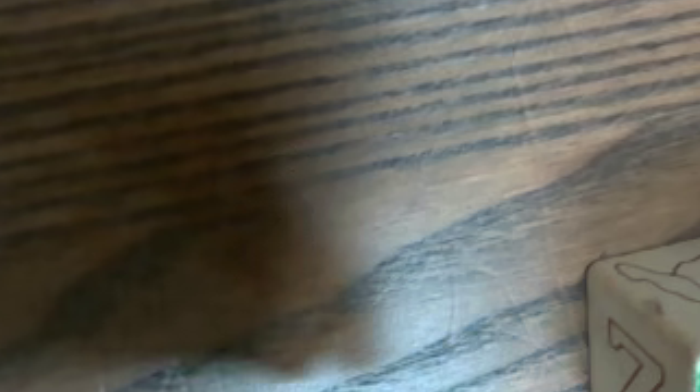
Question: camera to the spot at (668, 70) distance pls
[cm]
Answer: It's about 10.5 centimeters away.

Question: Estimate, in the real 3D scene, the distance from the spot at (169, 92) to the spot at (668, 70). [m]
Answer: Roughly 0.072 meters.

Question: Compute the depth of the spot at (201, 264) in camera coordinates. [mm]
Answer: The spot at (201, 264) sits about 104 millimeters away.

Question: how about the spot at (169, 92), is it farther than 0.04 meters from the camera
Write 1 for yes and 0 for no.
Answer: 1

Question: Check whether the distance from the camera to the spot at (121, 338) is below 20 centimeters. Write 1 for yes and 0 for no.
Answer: 1

